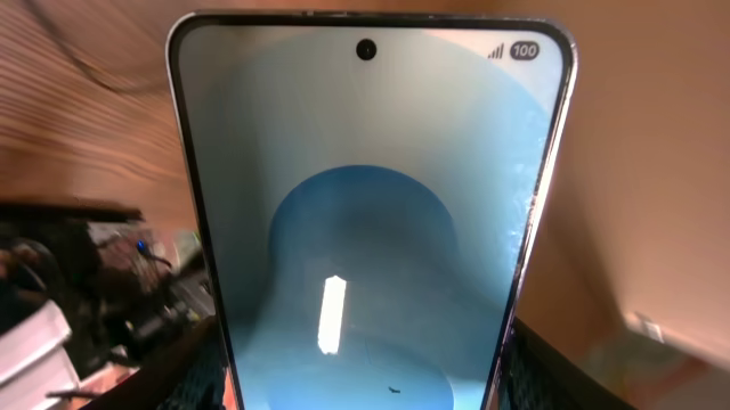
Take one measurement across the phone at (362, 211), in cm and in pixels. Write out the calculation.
Real size ~ 7.4 cm
Opposite edges: (196, 211), (541, 211)
Size in pixels = 541 - 196 = 345 px
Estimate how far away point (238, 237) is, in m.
0.082
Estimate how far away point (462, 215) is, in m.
0.079
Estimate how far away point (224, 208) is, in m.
0.080
